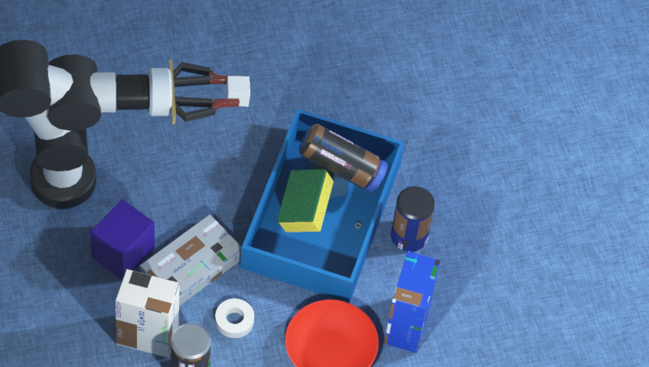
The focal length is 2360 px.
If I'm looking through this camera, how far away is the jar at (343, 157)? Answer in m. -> approximately 4.08 m
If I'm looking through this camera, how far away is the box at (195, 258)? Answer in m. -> approximately 4.07 m
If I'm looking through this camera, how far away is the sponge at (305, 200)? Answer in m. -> approximately 4.06 m
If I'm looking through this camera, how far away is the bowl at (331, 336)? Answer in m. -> approximately 4.04 m
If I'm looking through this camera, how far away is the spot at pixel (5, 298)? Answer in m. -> approximately 4.04 m
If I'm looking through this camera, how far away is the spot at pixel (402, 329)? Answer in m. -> approximately 3.98 m
